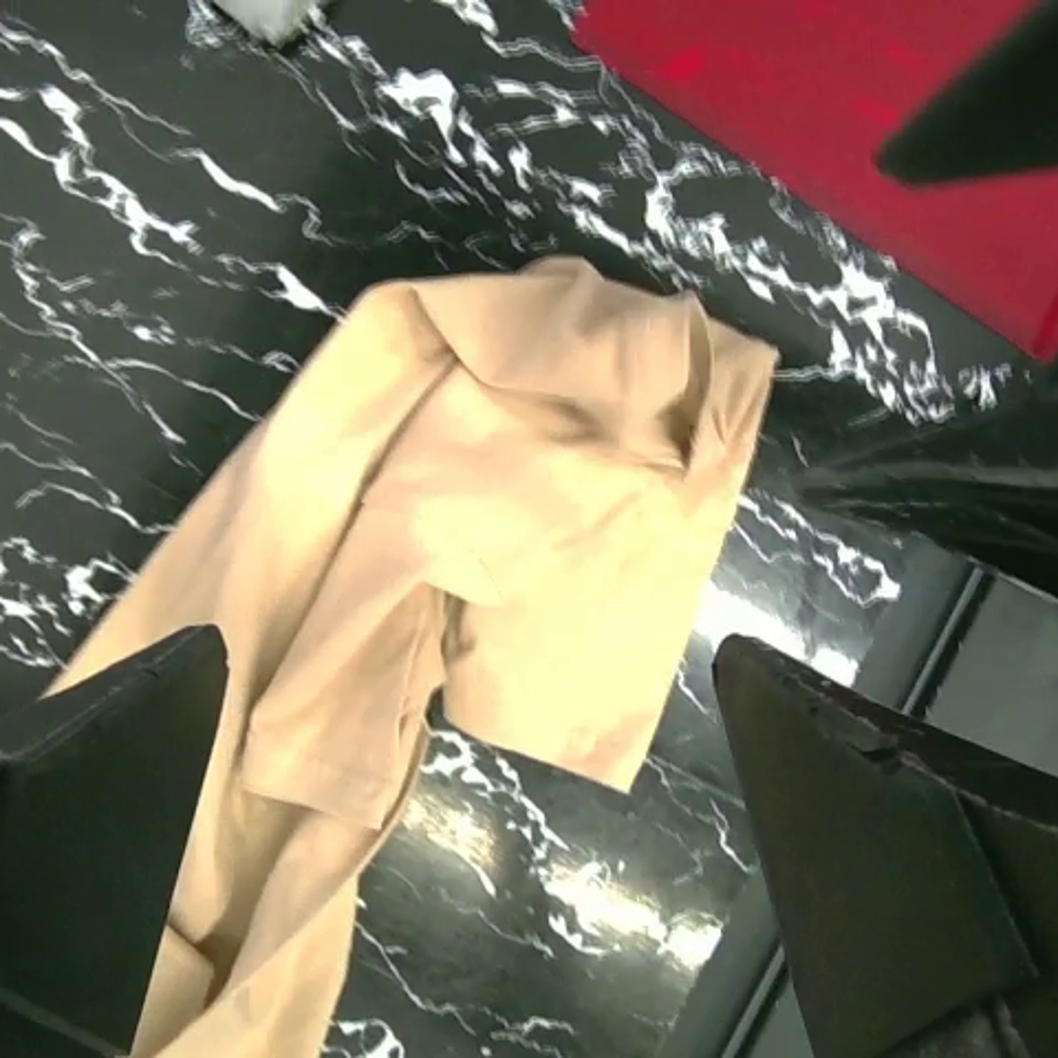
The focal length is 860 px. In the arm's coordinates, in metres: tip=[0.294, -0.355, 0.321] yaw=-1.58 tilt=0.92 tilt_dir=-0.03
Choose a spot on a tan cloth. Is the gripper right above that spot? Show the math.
Tan cloth: pixel (481, 505)
Going straight down, the gripper lands at: (461, 606)
Error right in the picture ≈ 0.009 m
Error up in the picture ≈ 0.048 m
Picture right, in the arm's axes = (cos(yaw), sin(yaw)) = (cos(-1.58), sin(-1.58)) = (-0.009, -1.000)
Picture up, in the arm's axes = (-sin(yaw), cos(yaw)) = (1.000, -0.009)
Move = error right × picture right + error up × picture up = 0.009 × (-0.009, -1.000) + 0.048 × (1.000, -0.009) = (0.048, -0.009) m
Target = tip + move = (0.294, -0.355) + (0.048, -0.009) = (0.342, -0.364) m
Length of the move = √(0.048² + (-0.009)²) = 0.049 m
Lined up (within 0.02 m)? 0.049 ≥ 0.02, so no
